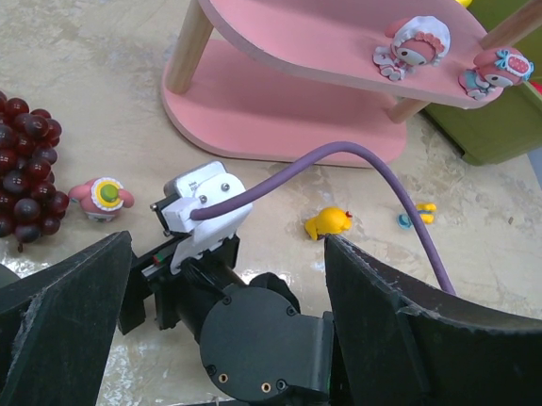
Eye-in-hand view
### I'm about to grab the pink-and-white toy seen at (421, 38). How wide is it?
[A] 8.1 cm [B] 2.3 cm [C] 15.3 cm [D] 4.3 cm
D

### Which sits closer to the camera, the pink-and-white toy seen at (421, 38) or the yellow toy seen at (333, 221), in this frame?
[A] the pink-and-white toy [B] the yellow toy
A

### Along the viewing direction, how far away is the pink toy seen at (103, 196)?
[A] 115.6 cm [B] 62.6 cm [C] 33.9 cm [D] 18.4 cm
C

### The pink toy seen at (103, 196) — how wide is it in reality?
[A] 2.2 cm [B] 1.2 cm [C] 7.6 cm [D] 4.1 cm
D

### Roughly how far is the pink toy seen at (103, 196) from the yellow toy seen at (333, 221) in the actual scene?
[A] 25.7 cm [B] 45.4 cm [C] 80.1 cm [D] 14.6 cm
A

